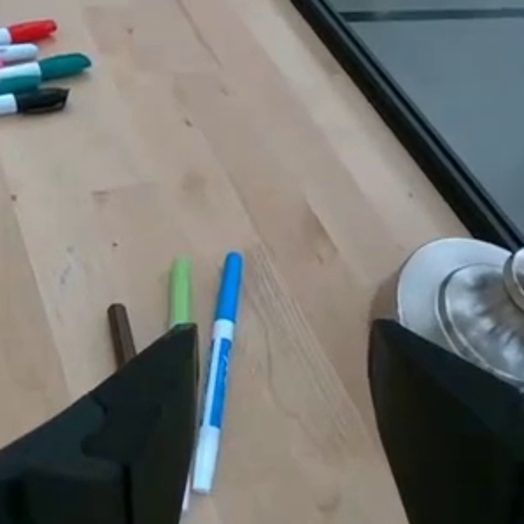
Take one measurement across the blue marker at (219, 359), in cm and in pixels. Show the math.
Physical size ≈ 13.6 cm
Opposite edges: (201, 494), (235, 251)
Apparent size = √((235 - 201)² + (494 - 251)²) = 245 px
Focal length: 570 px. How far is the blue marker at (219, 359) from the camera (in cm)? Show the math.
Depth = focal length · physical size / apparent size = 570 · 13.6 / 245 = 31.6 cm
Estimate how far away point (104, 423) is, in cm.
6.6
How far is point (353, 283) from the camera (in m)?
0.359
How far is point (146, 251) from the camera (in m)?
0.337
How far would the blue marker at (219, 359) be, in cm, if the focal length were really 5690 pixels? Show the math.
Depth = focal length · physical size / apparent size = 5690 · 13.6 / 245 = 315.9 cm
